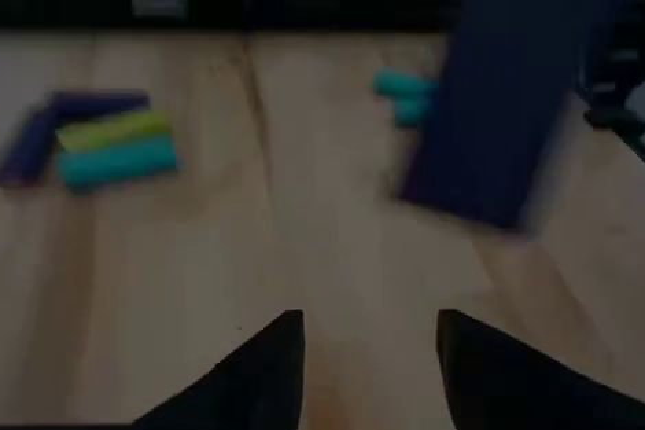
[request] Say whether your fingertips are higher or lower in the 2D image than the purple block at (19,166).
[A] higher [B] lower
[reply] B
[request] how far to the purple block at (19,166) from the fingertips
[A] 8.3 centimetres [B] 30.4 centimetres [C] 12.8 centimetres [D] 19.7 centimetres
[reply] B
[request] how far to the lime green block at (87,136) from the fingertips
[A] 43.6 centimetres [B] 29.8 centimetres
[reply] B
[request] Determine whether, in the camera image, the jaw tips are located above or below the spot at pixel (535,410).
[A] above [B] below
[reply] A
